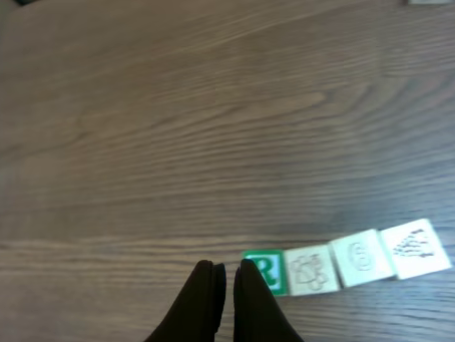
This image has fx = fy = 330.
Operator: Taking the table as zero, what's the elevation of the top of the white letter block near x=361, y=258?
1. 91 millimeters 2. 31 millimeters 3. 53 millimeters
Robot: 2.
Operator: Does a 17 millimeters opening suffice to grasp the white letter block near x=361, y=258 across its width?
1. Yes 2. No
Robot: 2.
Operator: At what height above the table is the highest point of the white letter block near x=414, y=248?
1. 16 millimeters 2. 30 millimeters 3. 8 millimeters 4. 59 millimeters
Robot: 2.
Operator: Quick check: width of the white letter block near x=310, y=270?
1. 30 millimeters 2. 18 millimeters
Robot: 1.
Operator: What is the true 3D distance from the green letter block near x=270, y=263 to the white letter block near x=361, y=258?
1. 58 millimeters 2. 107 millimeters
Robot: 1.
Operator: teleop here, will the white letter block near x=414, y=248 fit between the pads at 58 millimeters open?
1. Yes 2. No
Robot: 1.
